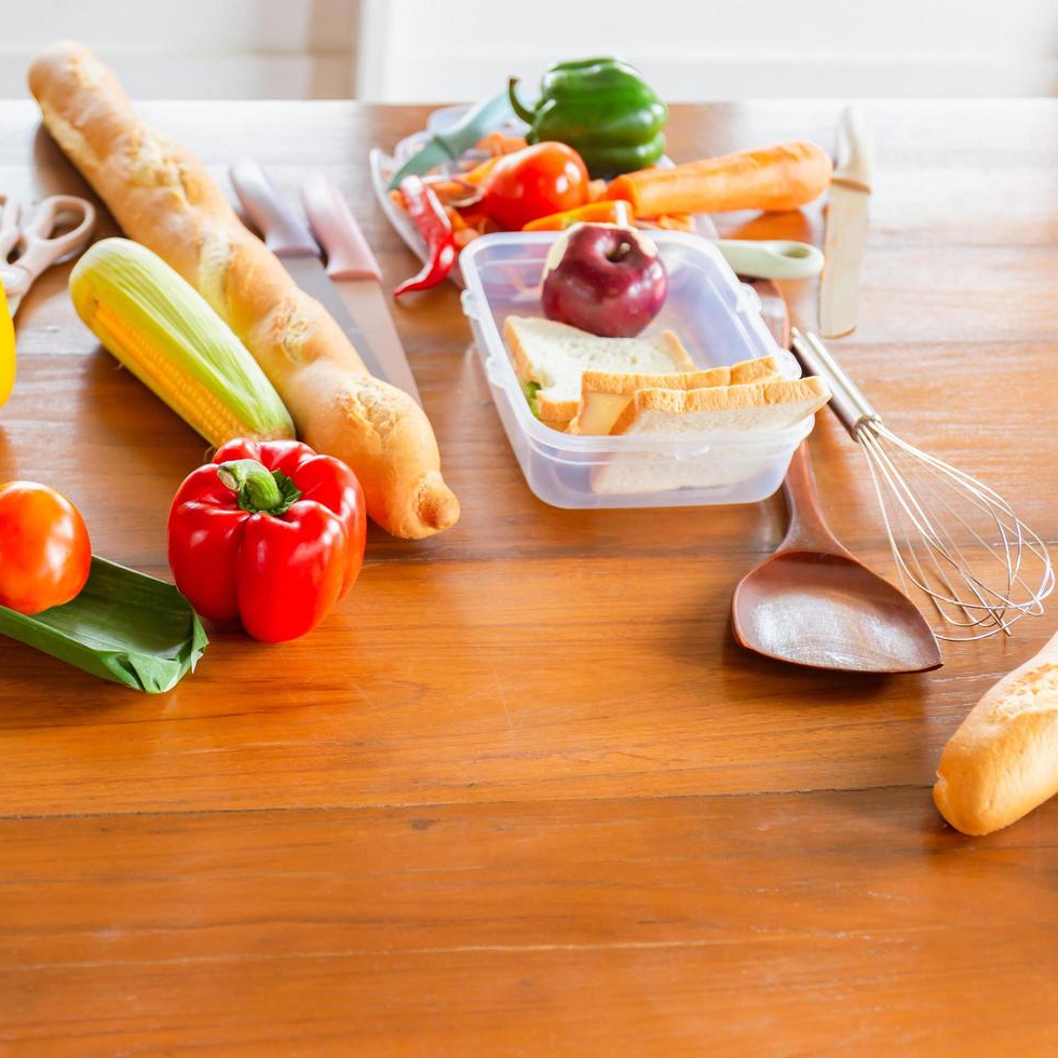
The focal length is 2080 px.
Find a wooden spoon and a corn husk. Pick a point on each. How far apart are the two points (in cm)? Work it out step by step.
Wooden spoon: pixel (824, 585), depth: about 100.3 cm
Corn husk: pixel (70, 633), depth: about 95.5 cm
Gap across the image: about 35.9 cm
Depth gap = 100.3 - 95.5 = 4.8 cm
Total distance = sqrt(gap across the image^2 + depth gap^2) = sqrt(35.9^2 + 4.8^2) = 36.2 cm
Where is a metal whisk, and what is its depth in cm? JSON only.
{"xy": [941, 523], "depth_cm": 106.3}
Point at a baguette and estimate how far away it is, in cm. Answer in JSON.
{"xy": [245, 294], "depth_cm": 115.4}
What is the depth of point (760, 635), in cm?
97.5
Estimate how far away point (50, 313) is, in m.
1.221
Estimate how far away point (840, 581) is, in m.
1.004
